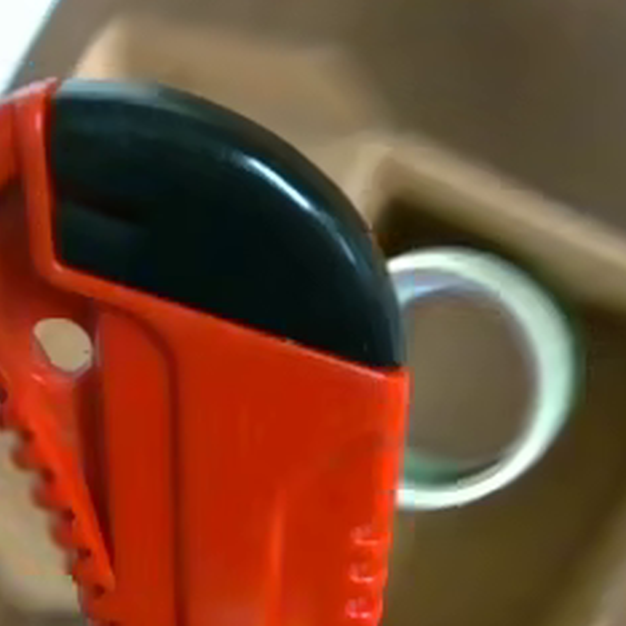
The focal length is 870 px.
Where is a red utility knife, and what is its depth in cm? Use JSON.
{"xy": [127, 215], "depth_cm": 6.6}
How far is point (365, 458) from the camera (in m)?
0.070
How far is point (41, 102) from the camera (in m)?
0.065
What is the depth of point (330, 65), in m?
0.407
